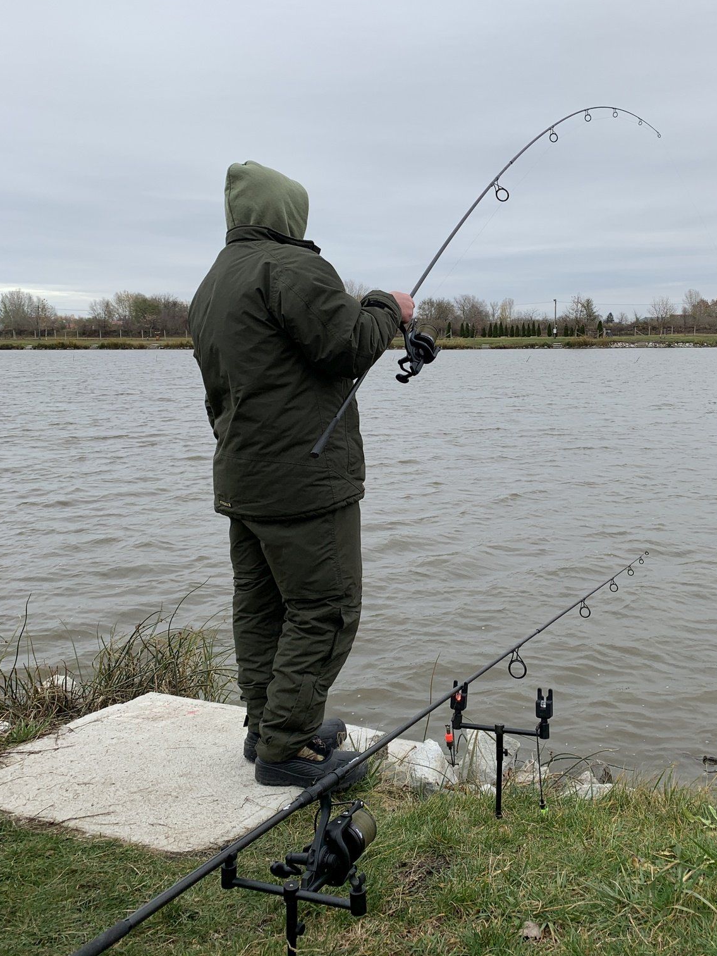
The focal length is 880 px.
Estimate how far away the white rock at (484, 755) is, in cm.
417.6
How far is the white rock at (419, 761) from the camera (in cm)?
371.1
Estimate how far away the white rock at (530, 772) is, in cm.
398.4
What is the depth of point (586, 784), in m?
3.838
